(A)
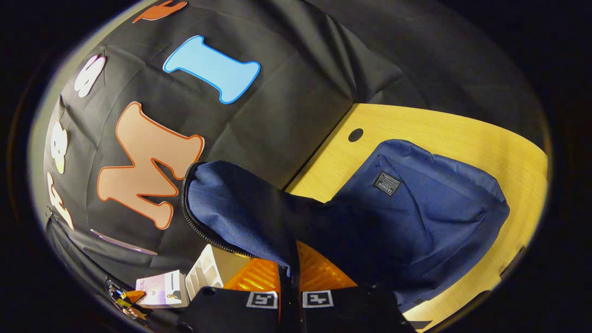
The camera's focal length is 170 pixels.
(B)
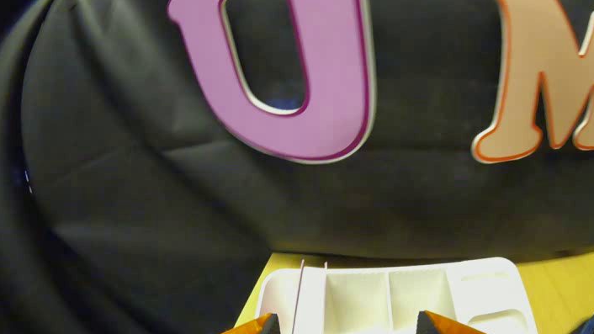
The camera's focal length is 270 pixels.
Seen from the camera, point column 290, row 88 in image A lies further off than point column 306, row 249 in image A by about 241 mm.
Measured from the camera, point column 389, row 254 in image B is 481 mm away.
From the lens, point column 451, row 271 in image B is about 301 mm away.
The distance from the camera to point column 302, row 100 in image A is 385 mm.
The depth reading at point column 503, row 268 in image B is 275 mm.
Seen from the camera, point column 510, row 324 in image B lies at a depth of 208 mm.
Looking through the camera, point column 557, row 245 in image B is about 369 mm away.
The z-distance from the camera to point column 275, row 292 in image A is 63 mm.
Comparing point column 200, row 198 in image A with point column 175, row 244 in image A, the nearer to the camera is point column 200, row 198 in image A.
